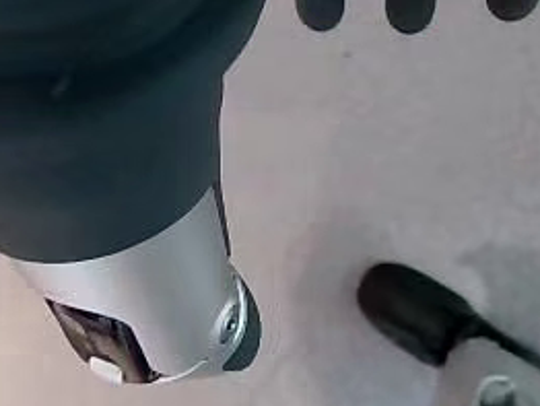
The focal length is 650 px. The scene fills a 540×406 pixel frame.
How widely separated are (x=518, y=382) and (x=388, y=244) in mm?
289

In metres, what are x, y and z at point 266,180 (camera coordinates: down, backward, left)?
(-0.025, -0.707, 0.001)

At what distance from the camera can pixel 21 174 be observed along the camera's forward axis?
0.322 ft

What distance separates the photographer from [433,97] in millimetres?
659

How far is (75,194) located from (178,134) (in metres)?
0.02

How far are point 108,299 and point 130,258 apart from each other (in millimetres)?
16

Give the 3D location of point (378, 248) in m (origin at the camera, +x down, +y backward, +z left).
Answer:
(0.046, -0.653, -0.111)

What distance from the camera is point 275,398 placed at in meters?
0.66

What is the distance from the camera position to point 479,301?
61.0cm

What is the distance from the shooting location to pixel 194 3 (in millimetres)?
85

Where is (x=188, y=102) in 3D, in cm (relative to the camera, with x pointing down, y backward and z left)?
(-1.5, -9.7, 1.2)

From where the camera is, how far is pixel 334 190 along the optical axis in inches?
26.71

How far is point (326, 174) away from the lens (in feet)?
2.25

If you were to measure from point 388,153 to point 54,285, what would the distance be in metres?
0.56

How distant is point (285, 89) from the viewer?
0.72 meters

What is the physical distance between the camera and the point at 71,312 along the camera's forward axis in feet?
0.48
